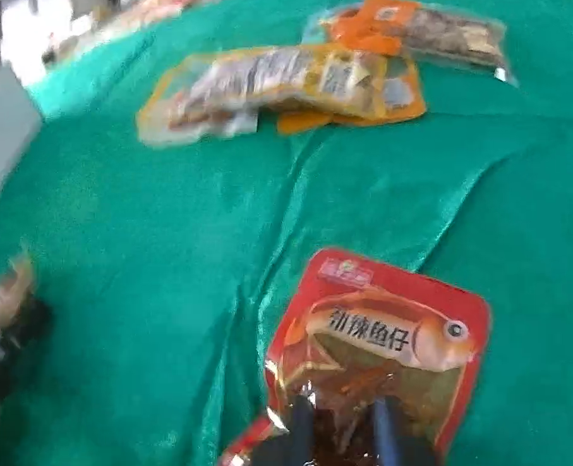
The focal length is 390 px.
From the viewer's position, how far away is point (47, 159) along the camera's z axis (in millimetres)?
316

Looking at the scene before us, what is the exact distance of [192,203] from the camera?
0.677ft

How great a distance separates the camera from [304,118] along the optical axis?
224 millimetres

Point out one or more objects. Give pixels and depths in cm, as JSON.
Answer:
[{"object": "red foil fish-snack packet", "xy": [382, 344], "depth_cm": 11.2}]

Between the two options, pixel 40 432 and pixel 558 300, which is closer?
pixel 558 300

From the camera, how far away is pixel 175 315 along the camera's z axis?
0.533 ft

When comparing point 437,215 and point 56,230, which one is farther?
point 56,230

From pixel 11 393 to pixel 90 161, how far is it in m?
0.18

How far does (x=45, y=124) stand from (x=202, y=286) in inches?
14.29

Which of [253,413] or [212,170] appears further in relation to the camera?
[212,170]

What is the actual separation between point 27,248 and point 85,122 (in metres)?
0.15

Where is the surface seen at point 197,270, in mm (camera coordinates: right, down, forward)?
(-41, 16, 175)

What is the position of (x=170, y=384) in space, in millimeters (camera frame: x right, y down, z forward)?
(-48, 58, 142)

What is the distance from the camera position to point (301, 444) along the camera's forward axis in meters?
0.09

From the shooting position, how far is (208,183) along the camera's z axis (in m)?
0.21

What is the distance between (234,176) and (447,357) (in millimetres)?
146

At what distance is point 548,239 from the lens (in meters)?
0.14

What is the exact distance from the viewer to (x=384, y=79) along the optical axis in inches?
9.03
